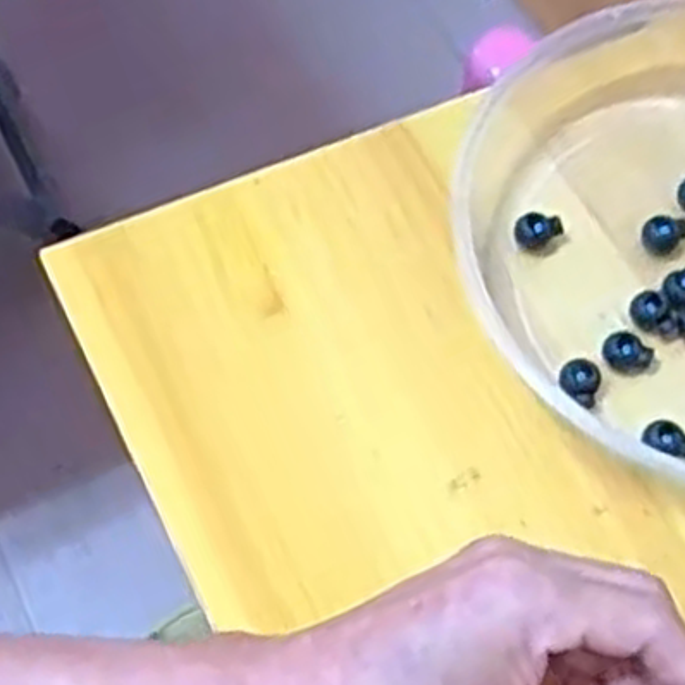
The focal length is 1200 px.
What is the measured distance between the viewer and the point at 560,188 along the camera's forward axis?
521 millimetres

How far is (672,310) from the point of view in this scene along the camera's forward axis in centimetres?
48.0

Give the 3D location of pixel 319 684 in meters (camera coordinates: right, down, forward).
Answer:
(-0.007, 0.103, 0.353)

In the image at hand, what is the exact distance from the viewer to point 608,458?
0.454 metres

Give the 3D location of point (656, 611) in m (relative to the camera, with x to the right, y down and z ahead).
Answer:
(0.092, 0.079, 0.346)

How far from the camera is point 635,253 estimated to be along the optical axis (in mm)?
508

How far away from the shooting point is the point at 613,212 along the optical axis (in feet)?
1.686

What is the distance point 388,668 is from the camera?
343mm

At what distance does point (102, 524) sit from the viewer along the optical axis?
3.128 feet

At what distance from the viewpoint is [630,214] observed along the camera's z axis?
0.513 metres

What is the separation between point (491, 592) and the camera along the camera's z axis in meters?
0.341

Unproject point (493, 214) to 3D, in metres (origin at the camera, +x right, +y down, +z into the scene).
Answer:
(0.063, -0.053, 0.510)
